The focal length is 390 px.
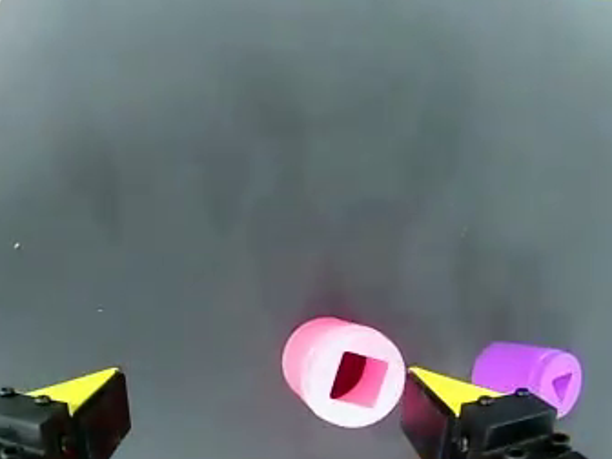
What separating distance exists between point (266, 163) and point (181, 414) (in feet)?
0.413

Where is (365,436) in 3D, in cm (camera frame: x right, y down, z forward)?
(3.0, 9.8, 16.3)

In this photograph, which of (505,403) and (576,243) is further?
(576,243)

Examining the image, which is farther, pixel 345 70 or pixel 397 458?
pixel 345 70

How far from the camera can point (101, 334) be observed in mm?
156

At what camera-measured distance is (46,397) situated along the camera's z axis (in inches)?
2.83

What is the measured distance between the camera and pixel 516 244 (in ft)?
0.645

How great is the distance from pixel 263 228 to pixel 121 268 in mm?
70

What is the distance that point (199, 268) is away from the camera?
6.67 inches

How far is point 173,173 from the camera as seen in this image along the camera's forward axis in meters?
0.177

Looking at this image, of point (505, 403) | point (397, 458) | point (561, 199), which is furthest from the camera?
point (561, 199)

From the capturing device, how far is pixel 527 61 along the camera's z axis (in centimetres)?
23.3

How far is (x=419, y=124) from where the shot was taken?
0.203m

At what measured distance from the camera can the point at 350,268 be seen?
180 mm

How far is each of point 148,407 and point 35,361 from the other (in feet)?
0.206

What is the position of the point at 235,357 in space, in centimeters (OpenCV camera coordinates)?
(-3.1, 5.7, 16.3)

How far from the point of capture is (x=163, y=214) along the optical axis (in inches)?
6.78

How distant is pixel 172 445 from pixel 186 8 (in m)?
0.242

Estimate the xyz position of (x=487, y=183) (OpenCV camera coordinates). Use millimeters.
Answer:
(104, -27, 202)

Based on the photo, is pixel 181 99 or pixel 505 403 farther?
pixel 181 99

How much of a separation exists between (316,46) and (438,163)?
3.75 inches

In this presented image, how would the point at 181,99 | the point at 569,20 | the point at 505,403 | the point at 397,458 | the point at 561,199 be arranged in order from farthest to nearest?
the point at 569,20 > the point at 561,199 > the point at 181,99 > the point at 397,458 > the point at 505,403

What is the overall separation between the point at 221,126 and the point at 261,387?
12.7 centimetres
